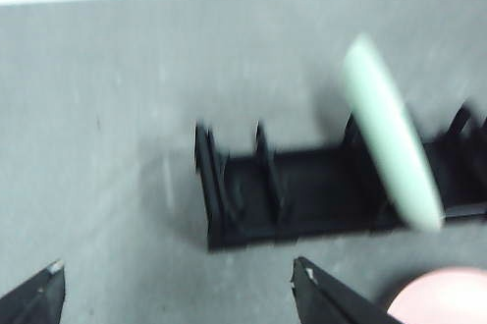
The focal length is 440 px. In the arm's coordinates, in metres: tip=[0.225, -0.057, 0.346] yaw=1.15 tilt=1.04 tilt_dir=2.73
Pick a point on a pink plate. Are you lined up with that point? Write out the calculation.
Pink plate: pixel (443, 307)
Spot straight below the gripper: below the picture
Offset right in the picture ≈ 0.251 m
Offset up in the picture ≈ 0.115 m
Picture right, in the arm's axes = (cos(yaw), sin(yaw)) = (cos(1.15), sin(1.15)) = (0.408, 0.913)
Picture up, in the arm's axes = (-sin(yaw), cos(yaw)) = (-0.913, 0.408)
Move = offset right × picture right + offset up × picture up = 0.251 × (0.408, 0.913) + 0.115 × (-0.913, 0.408) = (-0.003, 0.276) m
Goal = tip + move = (0.225, -0.057) + (-0.003, 0.276) = (0.222, 0.219) m
Distance to move = √((-0.003)² + 0.276²) = 0.276 m
Lined up (within 0.02 m)? 0.276 ≥ 0.02, so no
